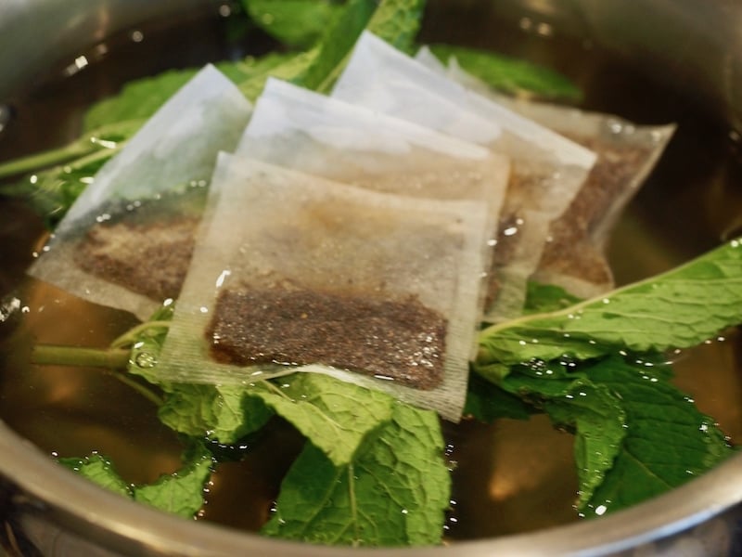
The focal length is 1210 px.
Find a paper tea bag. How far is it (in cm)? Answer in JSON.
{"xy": [328, 288], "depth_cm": 25.0}
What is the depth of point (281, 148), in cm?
27.8
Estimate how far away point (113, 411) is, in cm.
24.2
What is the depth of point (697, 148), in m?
0.310
